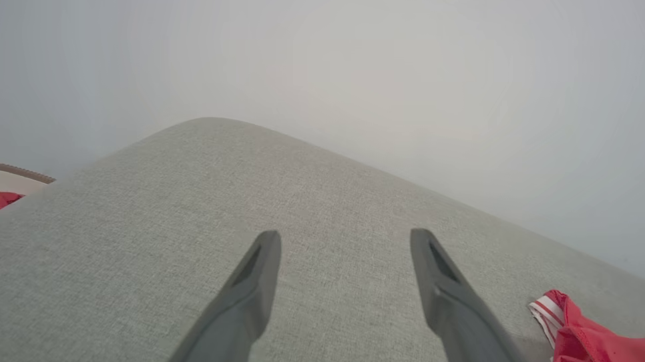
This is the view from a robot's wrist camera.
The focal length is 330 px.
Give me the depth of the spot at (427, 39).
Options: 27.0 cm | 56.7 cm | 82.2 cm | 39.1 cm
56.7 cm
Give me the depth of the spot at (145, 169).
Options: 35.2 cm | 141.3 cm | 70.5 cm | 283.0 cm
35.2 cm
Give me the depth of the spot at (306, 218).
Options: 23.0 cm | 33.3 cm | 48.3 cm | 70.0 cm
33.3 cm
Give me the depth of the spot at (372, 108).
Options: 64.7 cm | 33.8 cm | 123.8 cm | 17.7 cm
64.7 cm
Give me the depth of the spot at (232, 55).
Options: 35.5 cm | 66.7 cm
66.7 cm
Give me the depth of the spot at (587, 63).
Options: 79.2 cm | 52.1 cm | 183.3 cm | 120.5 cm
52.1 cm
